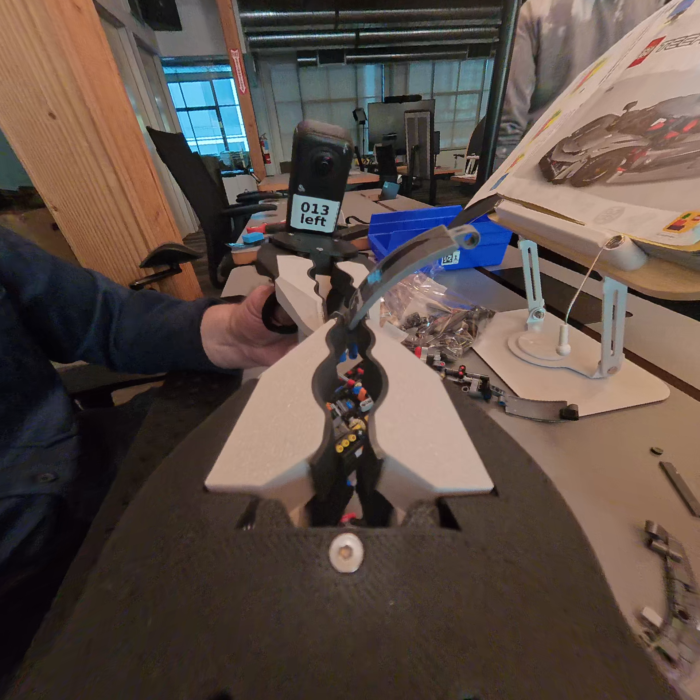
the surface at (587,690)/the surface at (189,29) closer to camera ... the surface at (587,690)
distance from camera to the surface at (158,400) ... 0.343 m
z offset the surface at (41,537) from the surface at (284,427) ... 0.171 m
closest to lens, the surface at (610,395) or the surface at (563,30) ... the surface at (610,395)
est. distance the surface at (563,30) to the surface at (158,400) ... 1.427 m
